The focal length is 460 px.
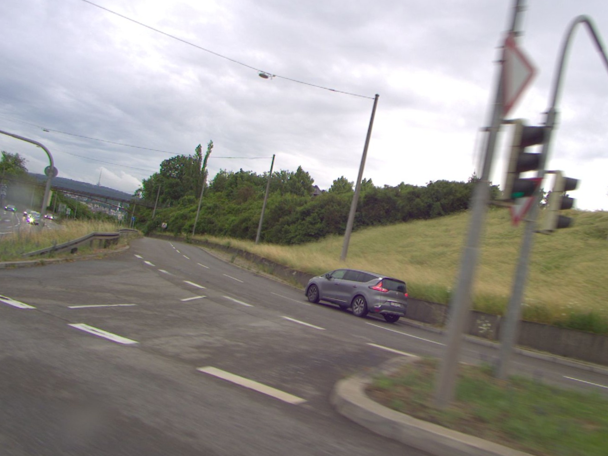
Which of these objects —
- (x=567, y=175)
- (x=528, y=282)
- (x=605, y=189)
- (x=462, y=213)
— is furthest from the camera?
(x=462, y=213)

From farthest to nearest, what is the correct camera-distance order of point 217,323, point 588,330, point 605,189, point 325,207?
1. point 325,207
2. point 605,189
3. point 588,330
4. point 217,323

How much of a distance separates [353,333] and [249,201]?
70.9m

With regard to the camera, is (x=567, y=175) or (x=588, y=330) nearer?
(x=567, y=175)

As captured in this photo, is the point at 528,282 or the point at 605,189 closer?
the point at 528,282

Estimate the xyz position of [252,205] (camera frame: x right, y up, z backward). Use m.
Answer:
(-8.35, 3.55, -78.23)

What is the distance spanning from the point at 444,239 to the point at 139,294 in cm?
2211

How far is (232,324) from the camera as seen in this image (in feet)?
29.9

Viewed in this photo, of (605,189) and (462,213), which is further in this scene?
(462,213)

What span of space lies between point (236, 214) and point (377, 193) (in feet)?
123

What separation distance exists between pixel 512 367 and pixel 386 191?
116 feet

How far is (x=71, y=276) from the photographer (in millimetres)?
14112

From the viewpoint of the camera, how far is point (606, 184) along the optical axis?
78.1ft

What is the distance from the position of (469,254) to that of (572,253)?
20182 millimetres

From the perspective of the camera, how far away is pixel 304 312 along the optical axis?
1334 centimetres

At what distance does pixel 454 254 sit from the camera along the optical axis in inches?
987

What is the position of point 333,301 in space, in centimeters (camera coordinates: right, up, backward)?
(115, -269, -1721)

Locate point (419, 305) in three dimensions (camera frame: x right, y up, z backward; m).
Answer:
(4.64, -2.98, -17.87)

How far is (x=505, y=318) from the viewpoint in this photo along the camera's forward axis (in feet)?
48.4

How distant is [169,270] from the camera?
19.8 m

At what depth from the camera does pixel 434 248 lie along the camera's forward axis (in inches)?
1147

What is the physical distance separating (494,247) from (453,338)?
2305 centimetres

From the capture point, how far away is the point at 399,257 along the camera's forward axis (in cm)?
2726
